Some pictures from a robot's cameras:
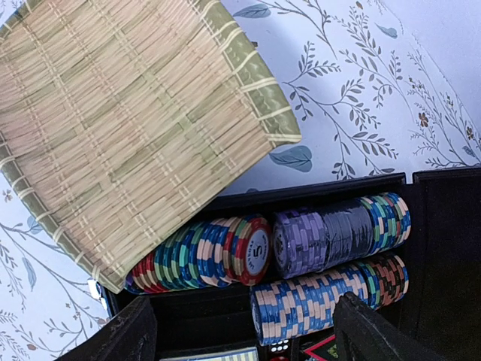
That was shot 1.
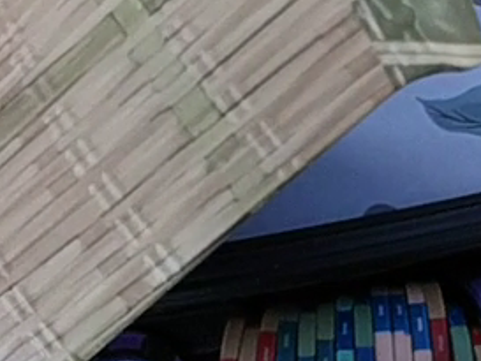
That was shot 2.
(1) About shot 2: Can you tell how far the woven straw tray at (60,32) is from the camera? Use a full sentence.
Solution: The woven straw tray at (60,32) appears at a camera distance of 10.4 cm.
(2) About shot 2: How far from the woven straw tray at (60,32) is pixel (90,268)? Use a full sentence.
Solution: The actual distance between pixel (90,268) and the woven straw tray at (60,32) is close to 4.2 cm.
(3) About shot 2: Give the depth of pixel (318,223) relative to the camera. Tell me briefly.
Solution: The camera's distance to pixel (318,223) comes out to 13.6 cm.
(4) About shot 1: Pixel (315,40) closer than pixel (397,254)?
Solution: No
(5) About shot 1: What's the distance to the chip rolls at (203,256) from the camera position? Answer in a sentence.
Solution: The camera's distance to the chip rolls at (203,256) comes out to 12.5 cm.
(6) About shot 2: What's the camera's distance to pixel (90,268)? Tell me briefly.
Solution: Pixel (90,268) is at a depth of 10.1 cm.
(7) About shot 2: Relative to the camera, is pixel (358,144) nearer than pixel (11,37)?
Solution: No
